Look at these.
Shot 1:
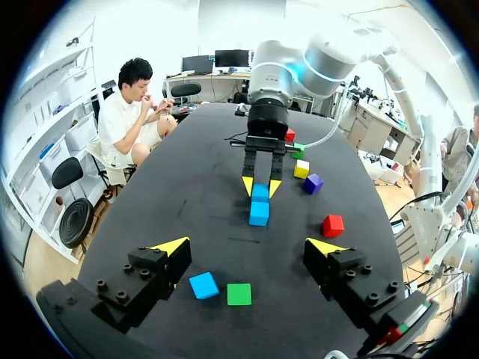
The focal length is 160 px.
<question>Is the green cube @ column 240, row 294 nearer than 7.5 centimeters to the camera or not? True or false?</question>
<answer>false</answer>
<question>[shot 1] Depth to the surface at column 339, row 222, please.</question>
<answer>24.5 centimeters.</answer>
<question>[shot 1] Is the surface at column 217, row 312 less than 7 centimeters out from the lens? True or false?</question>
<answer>false</answer>
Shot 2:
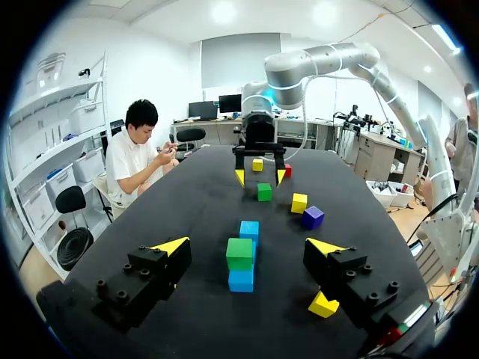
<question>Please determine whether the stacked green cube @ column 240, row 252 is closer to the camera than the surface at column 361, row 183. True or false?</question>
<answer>true</answer>
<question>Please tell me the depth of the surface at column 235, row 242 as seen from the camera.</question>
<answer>The surface at column 235, row 242 sits about 18.9 centimeters away.</answer>
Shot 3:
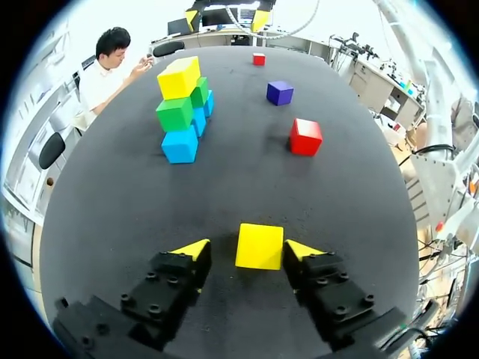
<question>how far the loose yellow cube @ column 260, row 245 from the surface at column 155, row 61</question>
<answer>Best guess: 258.6 centimeters.</answer>
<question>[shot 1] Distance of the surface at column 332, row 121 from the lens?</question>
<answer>68.6 centimeters or so.</answer>
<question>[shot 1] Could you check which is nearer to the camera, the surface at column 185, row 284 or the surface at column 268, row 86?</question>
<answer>The surface at column 185, row 284 is nearer.</answer>
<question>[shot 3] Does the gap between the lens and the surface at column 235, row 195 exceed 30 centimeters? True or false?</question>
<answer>false</answer>
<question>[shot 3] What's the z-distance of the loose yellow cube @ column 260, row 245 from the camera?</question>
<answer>It's roughly 10.1 centimeters from the lens.</answer>
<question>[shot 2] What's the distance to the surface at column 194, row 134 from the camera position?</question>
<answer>Somewhere near 156.1 centimeters.</answer>
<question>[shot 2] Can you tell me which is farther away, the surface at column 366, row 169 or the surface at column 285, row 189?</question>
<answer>The surface at column 366, row 169, it's more distant.</answer>
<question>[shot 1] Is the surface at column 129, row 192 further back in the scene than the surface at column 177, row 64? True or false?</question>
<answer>false</answer>
